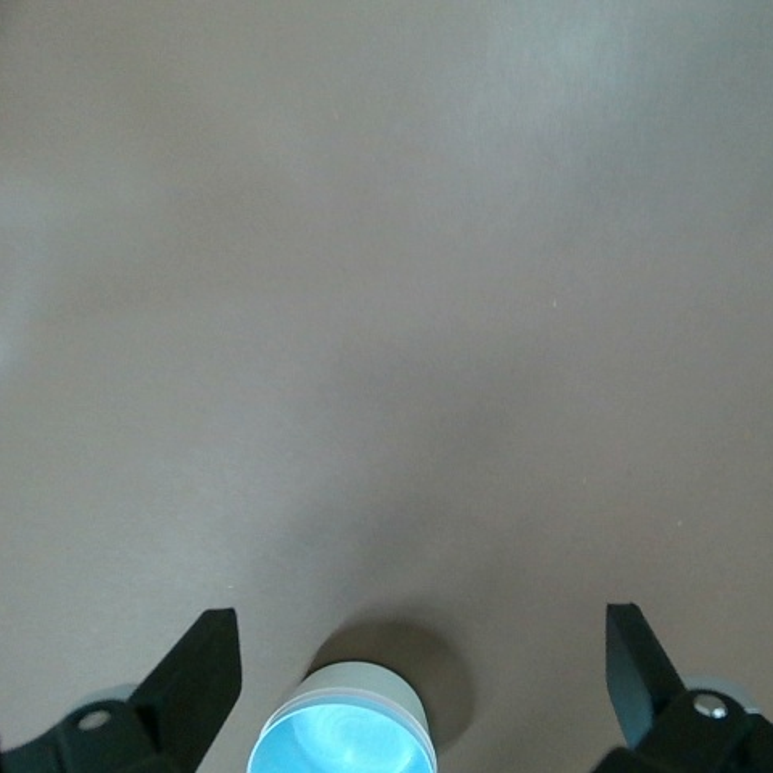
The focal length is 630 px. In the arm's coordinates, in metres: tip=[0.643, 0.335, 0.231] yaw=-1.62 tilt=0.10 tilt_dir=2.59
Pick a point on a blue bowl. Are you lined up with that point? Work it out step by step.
Blue bowl: at (342, 738)
Spot straight below the gripper: (460, 411)
Offset right in the image ≈ -0.080 m
Offset up in the image ≈ -0.214 m
Image right, in the arm's axes = (cos(yaw), sin(yaw)) = (cos(-1.62), sin(-1.62)) = (-0.049, -0.999)
Image up, in the arm's axes = (-sin(yaw), cos(yaw)) = (0.999, -0.049)
Move = offset right * image right + offset up * image up = -0.080 * (-0.049, -0.999) + (-0.214) * (0.999, -0.049) = (-0.210, 0.090) m
New position = tip + move = (0.643, 0.335) + (-0.210, 0.090) = (0.433, 0.425) m
Length of the move = sqrt((-0.210)^2 + 0.090^2) = 0.228 m
Lined up (within 0.02 m)? 0.228 >= 0.02, so no
